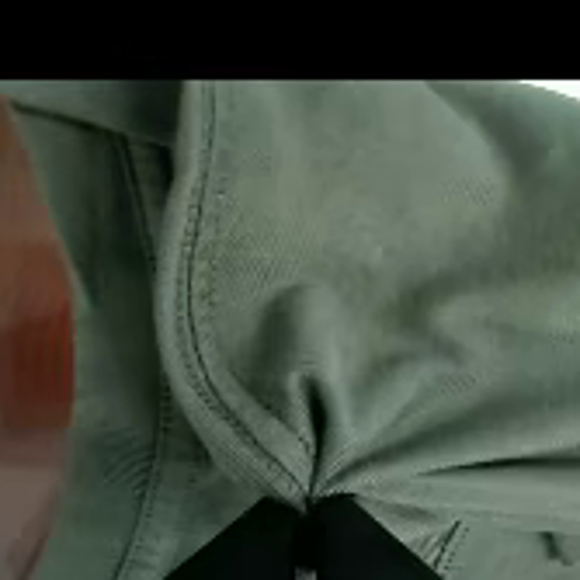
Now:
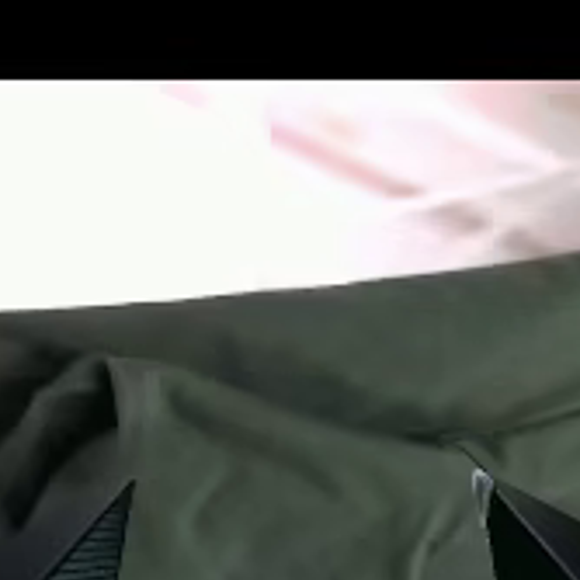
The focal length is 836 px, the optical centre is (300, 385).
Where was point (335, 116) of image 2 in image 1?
out of view
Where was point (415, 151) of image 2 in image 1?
out of view
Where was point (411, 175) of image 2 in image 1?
out of view
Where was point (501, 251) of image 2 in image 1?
out of view
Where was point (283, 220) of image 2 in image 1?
out of view
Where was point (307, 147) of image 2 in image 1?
out of view
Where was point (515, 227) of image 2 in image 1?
out of view
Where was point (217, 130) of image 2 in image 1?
out of view
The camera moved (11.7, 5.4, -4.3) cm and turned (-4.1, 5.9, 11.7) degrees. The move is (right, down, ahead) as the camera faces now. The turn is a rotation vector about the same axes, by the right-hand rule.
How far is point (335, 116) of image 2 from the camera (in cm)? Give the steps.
Match in image 1: out of view, so can't triangulate
Depth by eye ≈ 28.1 cm
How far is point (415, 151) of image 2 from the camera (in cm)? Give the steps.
Match in image 1: out of view, so can't triangulate
Depth by eye ≈ 29.3 cm
